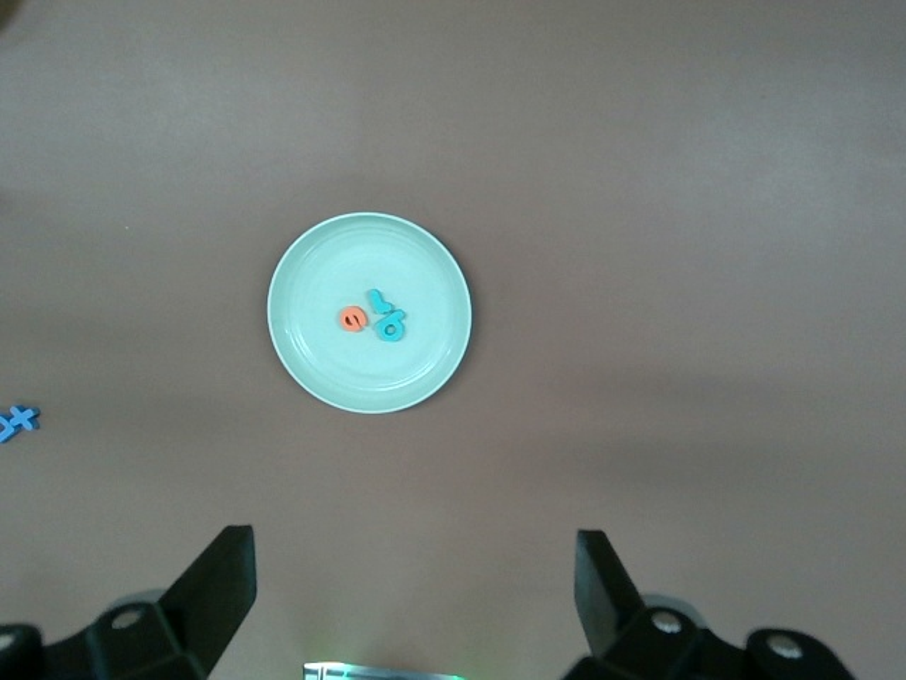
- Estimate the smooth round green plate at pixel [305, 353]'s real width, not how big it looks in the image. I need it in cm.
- 19.9 cm, roughly.
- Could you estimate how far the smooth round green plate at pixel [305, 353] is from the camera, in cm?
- Approximately 55.5 cm.
